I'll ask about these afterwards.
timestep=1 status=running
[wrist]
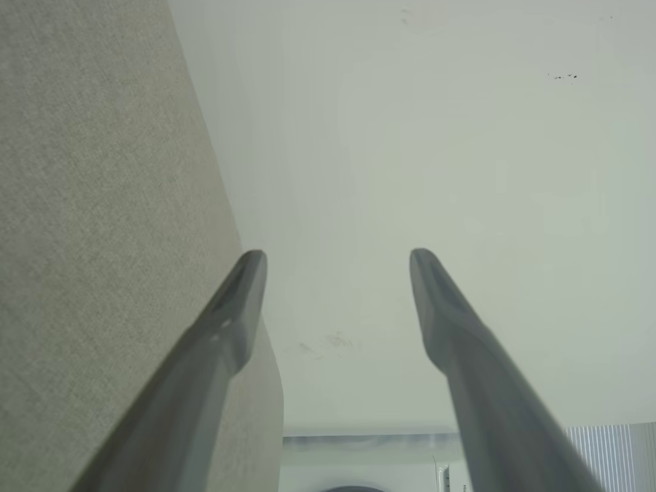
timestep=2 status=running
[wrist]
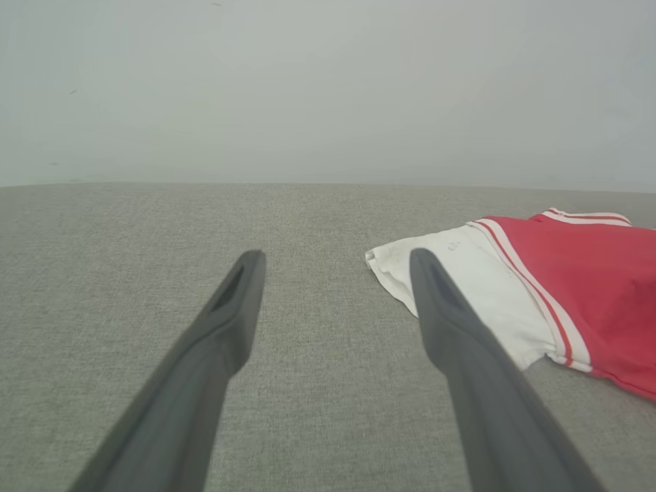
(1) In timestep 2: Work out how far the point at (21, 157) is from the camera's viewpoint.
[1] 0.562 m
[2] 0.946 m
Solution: [1]
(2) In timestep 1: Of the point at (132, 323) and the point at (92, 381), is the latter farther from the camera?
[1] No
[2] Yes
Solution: [1]
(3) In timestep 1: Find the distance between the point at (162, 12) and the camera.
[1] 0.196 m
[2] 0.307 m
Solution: [2]
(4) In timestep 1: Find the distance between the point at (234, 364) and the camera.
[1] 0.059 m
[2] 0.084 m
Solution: [2]
